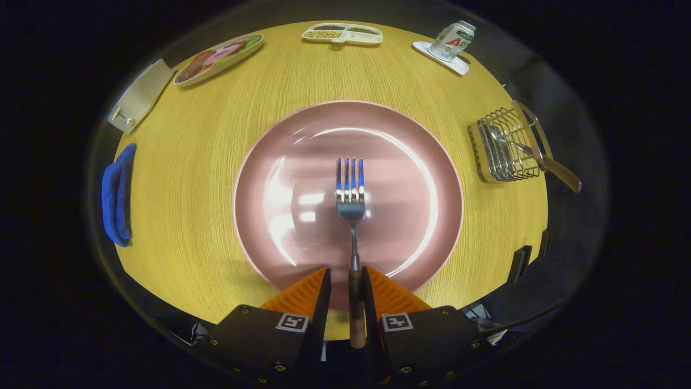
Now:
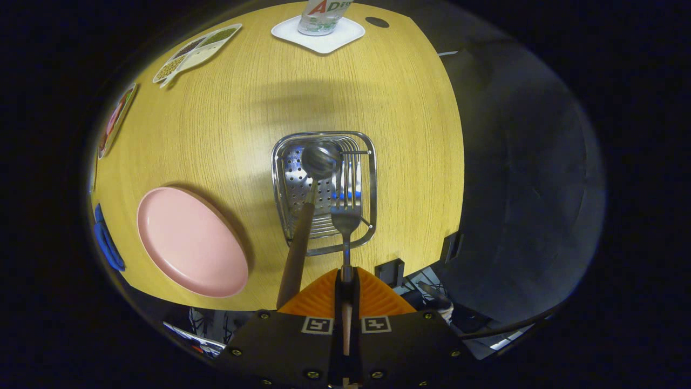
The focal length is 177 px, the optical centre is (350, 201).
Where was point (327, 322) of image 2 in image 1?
on the gripper
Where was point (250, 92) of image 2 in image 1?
[431, 83]
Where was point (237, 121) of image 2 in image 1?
[430, 97]
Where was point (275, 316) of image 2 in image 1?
on the gripper
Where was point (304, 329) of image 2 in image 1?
on the gripper
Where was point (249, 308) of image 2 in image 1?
hidden
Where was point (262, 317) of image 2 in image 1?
on the gripper
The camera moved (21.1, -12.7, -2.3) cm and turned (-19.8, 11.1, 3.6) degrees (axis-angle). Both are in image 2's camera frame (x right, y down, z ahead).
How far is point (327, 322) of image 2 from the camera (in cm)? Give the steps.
In image 1: it moves with the camera, so can't triangulate
Depth ≈ 6.2 cm
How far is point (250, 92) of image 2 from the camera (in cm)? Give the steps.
In image 1: (431, 83)
Lens distortion: too large to triangulate
Depth ≈ 15.7 cm
